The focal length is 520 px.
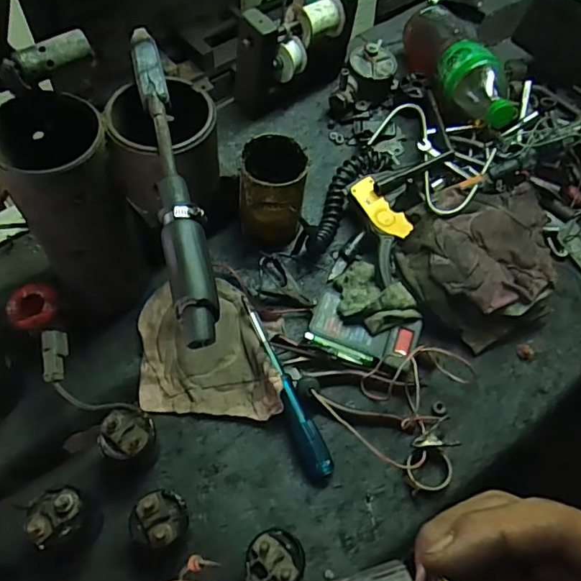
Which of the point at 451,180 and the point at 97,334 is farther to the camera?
the point at 451,180

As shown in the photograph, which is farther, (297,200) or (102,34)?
(102,34)

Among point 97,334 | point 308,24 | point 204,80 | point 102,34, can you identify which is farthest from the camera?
point 102,34

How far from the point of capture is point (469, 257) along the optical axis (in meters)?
0.589

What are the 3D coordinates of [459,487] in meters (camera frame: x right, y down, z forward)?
(0.172, 0.199, 0.529)

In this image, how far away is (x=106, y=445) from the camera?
450 mm

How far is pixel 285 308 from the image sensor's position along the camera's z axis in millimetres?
601

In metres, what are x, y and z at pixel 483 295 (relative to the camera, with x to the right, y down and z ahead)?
(0.214, 0.006, 0.580)

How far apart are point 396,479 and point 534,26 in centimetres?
66.7

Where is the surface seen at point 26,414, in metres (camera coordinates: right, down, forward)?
(-0.268, 0.126, 0.518)

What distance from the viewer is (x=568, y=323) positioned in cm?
63.0

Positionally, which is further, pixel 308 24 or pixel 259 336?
pixel 308 24

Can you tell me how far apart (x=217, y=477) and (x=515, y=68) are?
717mm

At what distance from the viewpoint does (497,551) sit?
0.574 feet

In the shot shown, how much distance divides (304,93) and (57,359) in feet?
1.709

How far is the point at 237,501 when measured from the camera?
1.675ft

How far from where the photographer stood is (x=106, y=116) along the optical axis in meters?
0.409

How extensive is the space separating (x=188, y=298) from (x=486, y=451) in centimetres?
38.7

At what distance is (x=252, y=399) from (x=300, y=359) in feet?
0.216

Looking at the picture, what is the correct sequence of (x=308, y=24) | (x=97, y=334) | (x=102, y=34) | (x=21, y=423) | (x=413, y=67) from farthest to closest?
(x=102, y=34) → (x=413, y=67) → (x=308, y=24) → (x=97, y=334) → (x=21, y=423)

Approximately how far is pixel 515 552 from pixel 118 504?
0.418 m

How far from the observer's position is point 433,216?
627 mm

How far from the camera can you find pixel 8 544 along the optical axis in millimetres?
483
